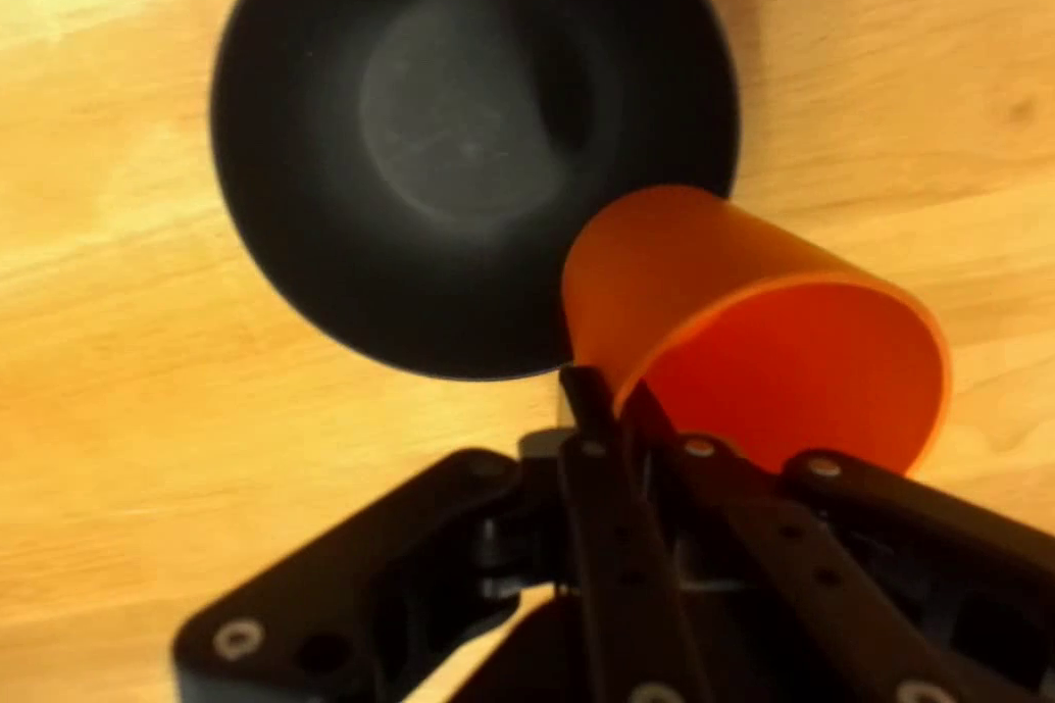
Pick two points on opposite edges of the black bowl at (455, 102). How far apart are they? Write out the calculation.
Physical size ≈ 17.7 cm
Edge pixels: (218, 173), (734, 173)
Size in pixels = 734 - 218 = 516 px
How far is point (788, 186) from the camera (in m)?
0.31
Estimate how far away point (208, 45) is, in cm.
29.2
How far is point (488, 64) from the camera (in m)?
0.29
